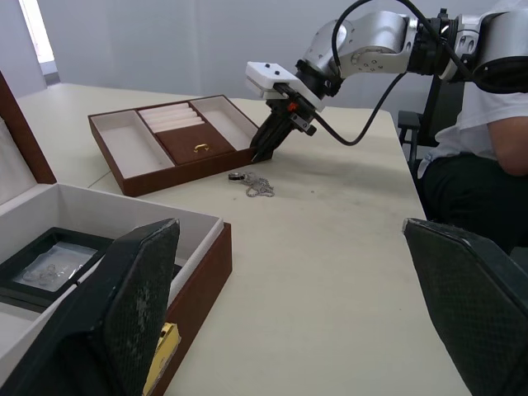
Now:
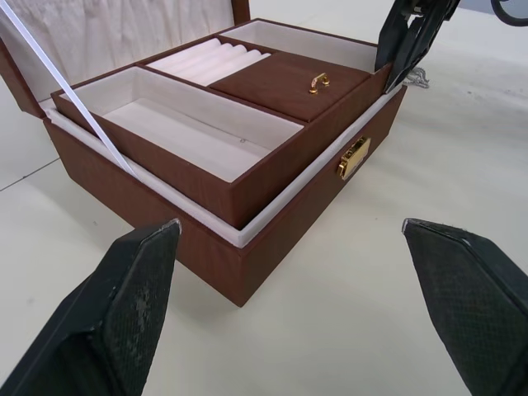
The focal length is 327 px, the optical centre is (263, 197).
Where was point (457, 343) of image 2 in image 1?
on the gripper
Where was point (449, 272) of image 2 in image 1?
on the gripper
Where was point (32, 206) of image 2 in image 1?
out of view
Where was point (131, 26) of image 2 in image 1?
out of view
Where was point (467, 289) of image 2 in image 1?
on the gripper
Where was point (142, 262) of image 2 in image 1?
on the gripper
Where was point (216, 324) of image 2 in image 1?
out of view
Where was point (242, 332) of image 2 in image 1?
out of view
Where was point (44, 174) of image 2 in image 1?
out of view
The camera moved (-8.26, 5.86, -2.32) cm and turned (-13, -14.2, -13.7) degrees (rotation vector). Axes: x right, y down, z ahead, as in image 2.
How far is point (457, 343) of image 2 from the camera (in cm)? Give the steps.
Match in image 1: it moves with the camera, so can't triangulate
Depth by eye ≈ 7.4 cm
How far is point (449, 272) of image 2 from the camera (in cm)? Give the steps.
Match in image 1: it moves with the camera, so can't triangulate
Depth by eye ≈ 7.8 cm
